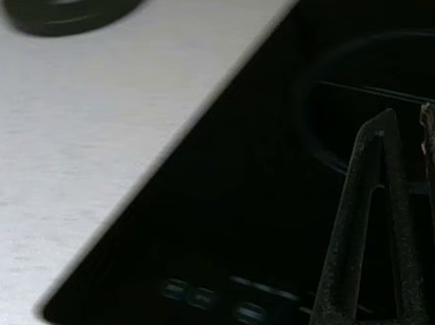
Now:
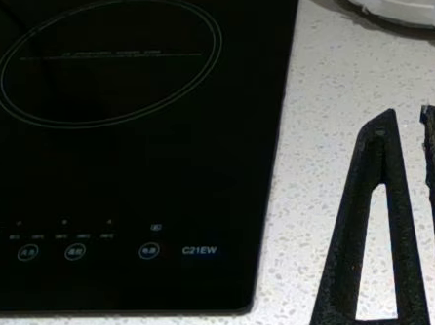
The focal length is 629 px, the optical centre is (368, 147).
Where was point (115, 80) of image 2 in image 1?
[419, 132]
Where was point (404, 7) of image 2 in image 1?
out of view
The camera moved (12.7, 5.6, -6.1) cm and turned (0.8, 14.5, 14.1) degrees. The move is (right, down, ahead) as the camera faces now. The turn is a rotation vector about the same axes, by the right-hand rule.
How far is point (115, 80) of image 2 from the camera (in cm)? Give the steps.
Match in image 1: (419, 132)
Lens distortion: small
Without the rotation = (419, 132) rotated by (-0.8, -14.5, -14.1) degrees = (256, 148)
Parallax in x = 256 − 115 = 141 px
Pixels from centre = 256 − 368 = -112 px
Depth = (focal length × move right − pixels from centre × move ahead) / parallax = (629 × 12.7 − (-112) × (-6.1)) / 141 = (7988.3 − 683.2) / 141 = 7305.1 / 141 = 51.8 cm
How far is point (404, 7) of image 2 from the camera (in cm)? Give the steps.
Match in image 1: out of view, so can't triangulate
Depth ≈ 53.0 cm
